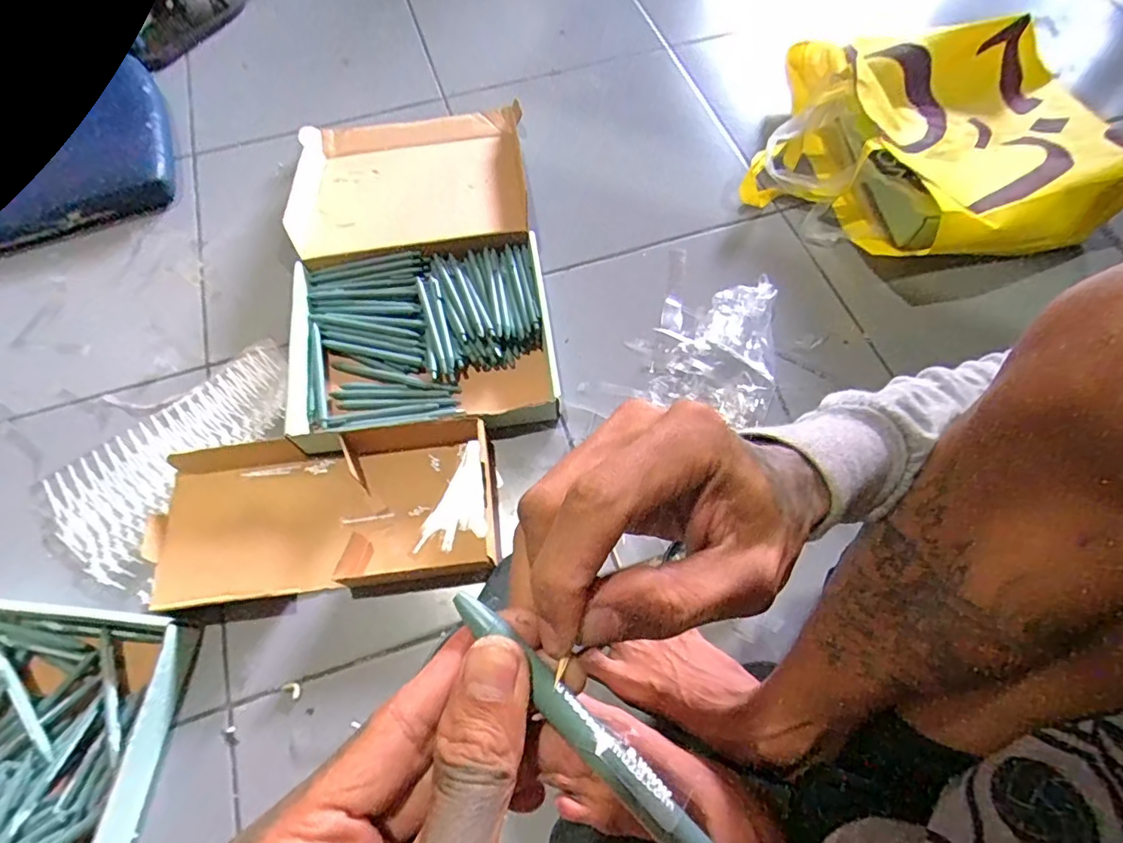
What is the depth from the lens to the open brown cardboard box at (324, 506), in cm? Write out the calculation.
Edge pixels: (148, 535), (497, 492)
Actual size across the view ~ 38.1 cm
Size in the image = sqrt((497 - 148)**2 + (535 - 492)**2) = 352 px
Focal length ~ 560 px
Depth = focal length * actual size / size in the image = 560 * 38.1 / 352 = 60.6 cm
